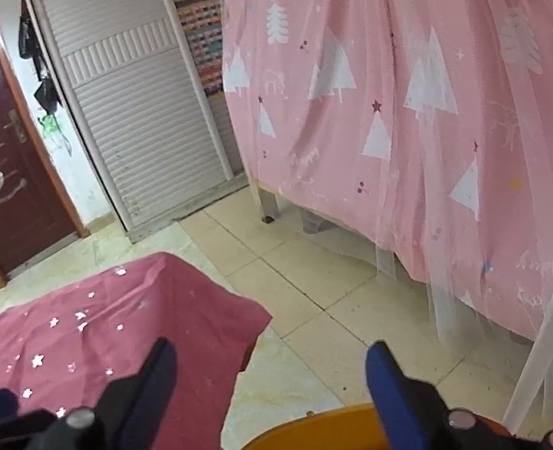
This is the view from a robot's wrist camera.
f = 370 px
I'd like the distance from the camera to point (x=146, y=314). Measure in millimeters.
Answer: 277 millimeters
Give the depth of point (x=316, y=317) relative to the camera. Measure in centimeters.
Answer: 126.8 centimeters
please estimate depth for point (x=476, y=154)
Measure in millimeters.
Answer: 734 millimeters
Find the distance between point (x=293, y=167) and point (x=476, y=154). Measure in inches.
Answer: 31.2 inches
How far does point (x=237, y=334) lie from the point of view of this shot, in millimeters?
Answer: 378 millimeters
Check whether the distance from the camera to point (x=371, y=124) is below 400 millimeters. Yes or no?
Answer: No
